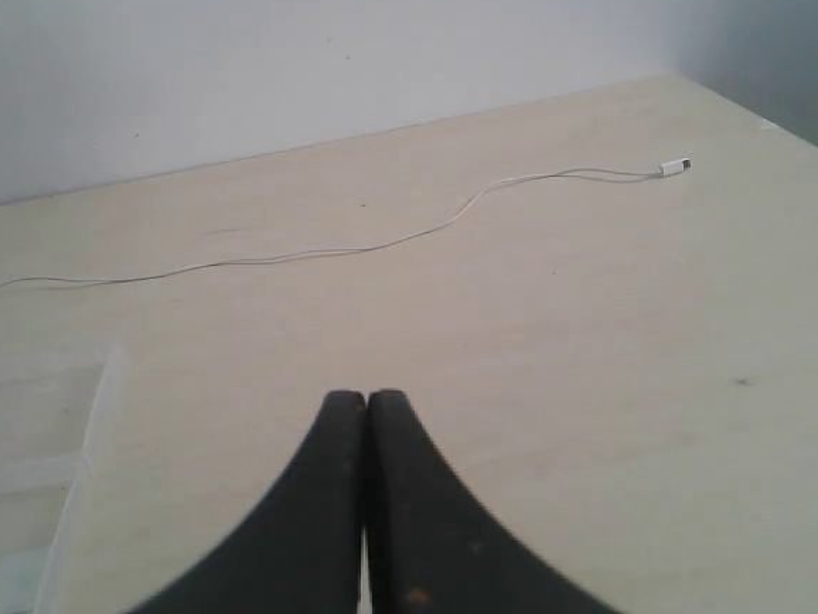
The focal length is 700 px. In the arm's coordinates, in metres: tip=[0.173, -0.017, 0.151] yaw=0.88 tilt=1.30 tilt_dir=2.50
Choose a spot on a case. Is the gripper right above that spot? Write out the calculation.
Case: at (10, 422)
Where the gripper would land: below the image
Gap right in the image ≈ -0.235 m
Gap up in the image ≈ 0.193 m
Image right, in the arm's axes = (cos(yaw), sin(yaw)) = (cos(0.88), sin(0.88)) = (0.637, 0.771)
Image up, in the arm's axes = (-sin(yaw), cos(yaw)) = (-0.771, 0.637)
Move = gap right × image right + gap up × image up = -0.235 × (0.637, 0.771) + 0.193 × (-0.771, 0.637) = (-0.298, -0.058) m
Goal = tip + move = (0.173, -0.017) + (-0.298, -0.058) = (-0.125, -0.075) m
Length of the move = √((-0.298)² + (-0.058)²) = 0.304 m
Lined up (within 0.02 m)? 0.304 ≥ 0.02, so no
